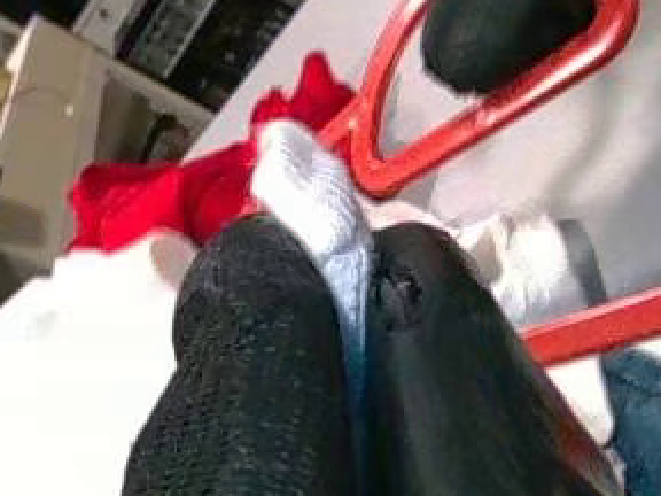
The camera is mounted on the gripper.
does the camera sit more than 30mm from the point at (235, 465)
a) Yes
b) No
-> a
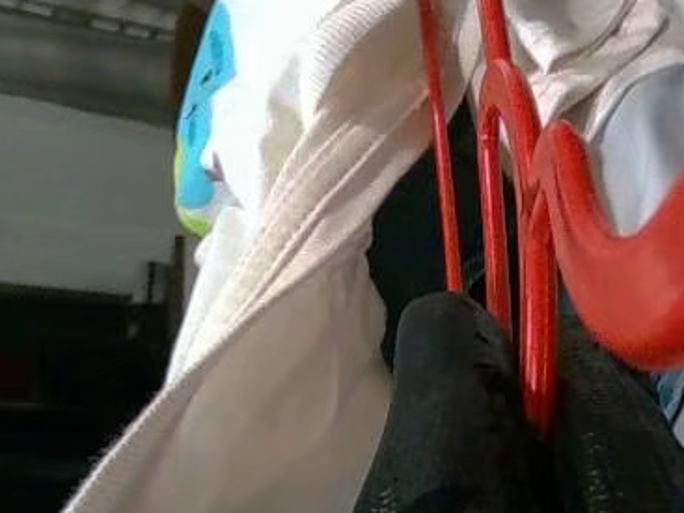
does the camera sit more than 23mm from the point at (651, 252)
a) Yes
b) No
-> a
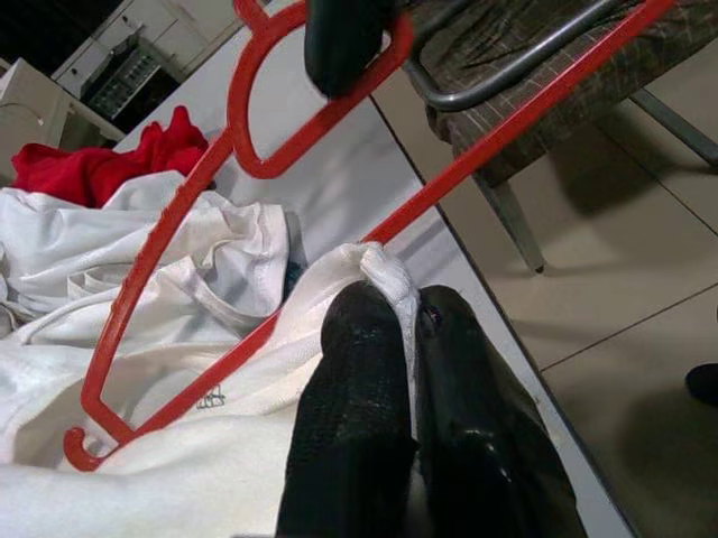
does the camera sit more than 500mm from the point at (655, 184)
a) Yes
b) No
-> a
